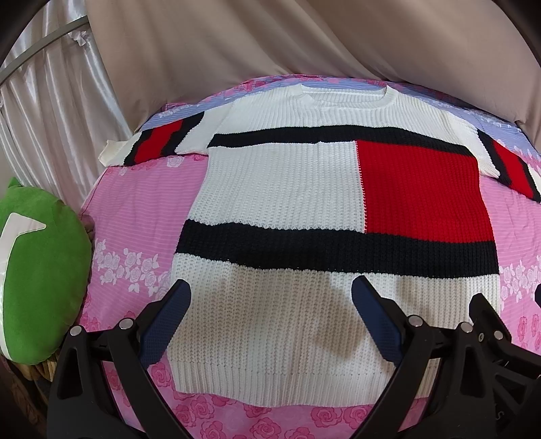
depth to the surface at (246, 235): 22.7 cm
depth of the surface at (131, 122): 46.9 cm
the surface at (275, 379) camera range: 14.8 cm
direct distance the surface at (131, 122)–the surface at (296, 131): 50.7 cm
